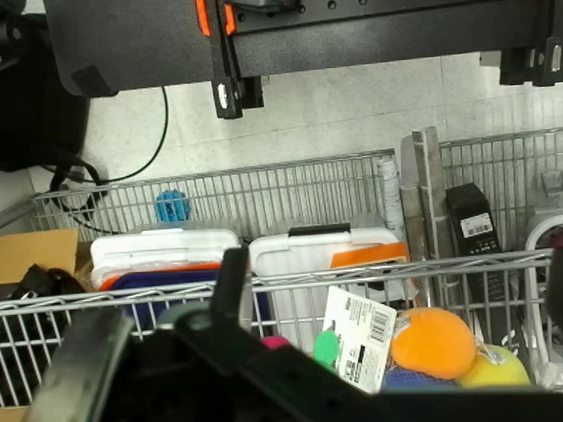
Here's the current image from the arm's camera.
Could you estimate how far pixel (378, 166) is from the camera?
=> 112.8 cm.
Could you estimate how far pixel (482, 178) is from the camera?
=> 114.7 cm.
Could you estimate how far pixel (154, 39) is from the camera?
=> 48.4 cm.
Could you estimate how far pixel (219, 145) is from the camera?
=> 130.4 cm.
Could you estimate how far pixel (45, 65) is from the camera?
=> 111.4 cm.
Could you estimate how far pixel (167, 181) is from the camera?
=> 130.6 cm.
